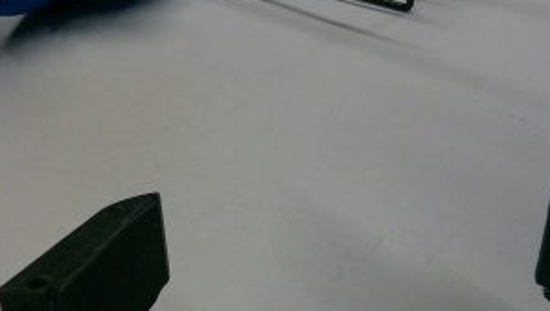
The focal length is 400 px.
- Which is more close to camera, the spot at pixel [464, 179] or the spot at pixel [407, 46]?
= spot at pixel [464, 179]
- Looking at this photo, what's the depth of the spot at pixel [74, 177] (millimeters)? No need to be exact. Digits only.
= 218
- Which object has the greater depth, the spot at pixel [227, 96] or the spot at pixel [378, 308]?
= spot at pixel [227, 96]
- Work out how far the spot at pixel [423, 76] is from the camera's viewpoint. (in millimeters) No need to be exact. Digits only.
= 191
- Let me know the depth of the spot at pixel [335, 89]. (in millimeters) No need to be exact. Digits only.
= 204
